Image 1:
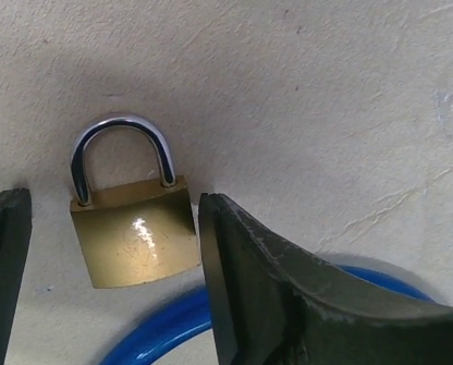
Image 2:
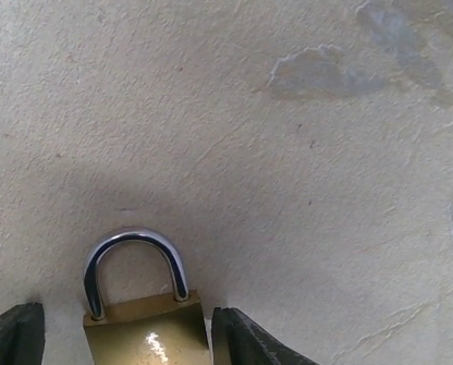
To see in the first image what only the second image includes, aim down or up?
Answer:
up
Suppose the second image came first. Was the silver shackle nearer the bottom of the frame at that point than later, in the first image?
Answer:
yes
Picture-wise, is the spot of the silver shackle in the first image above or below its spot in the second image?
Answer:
above
